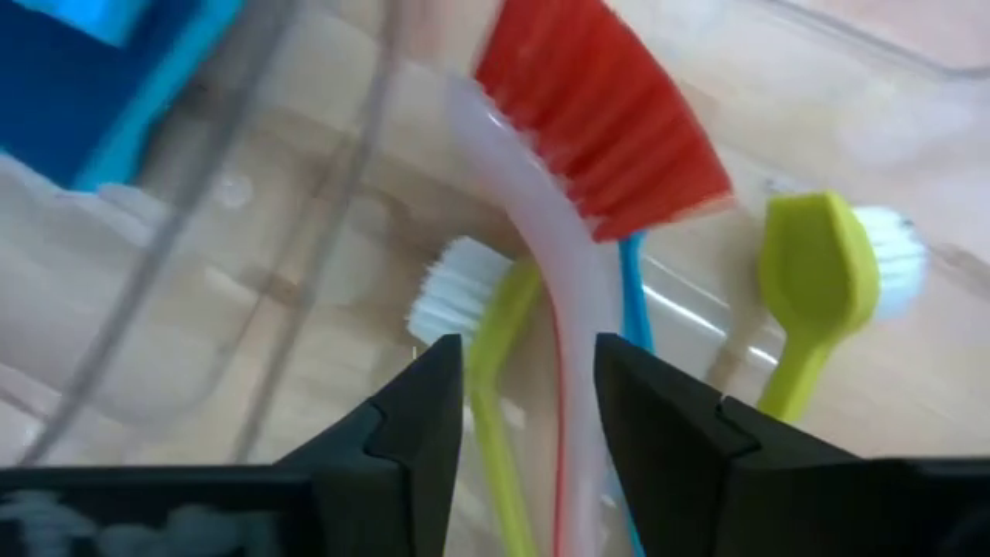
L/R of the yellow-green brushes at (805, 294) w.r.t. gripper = Right.
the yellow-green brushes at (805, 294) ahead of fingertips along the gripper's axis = 44 mm.
